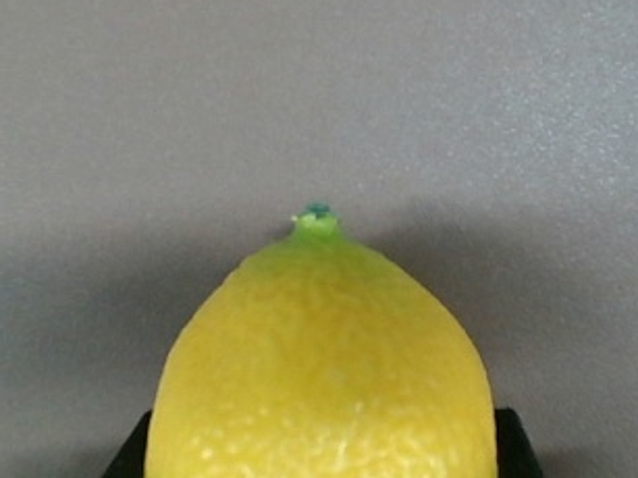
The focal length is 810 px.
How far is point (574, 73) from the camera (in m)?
0.166
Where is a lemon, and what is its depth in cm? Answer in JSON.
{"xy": [323, 452], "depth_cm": 12.1}
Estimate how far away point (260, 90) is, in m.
0.171
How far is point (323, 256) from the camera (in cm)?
15.4
